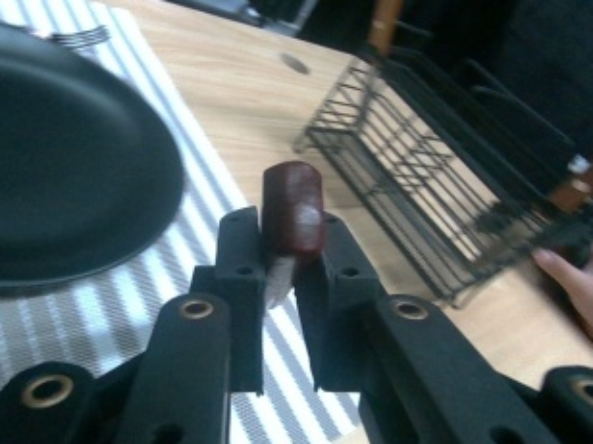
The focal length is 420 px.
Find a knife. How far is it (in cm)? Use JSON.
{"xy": [291, 197], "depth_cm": 8.4}
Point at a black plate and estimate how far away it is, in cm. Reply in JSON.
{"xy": [8, 179], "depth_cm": 23.1}
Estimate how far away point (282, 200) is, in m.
0.084
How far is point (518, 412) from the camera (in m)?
0.050
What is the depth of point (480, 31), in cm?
134.1
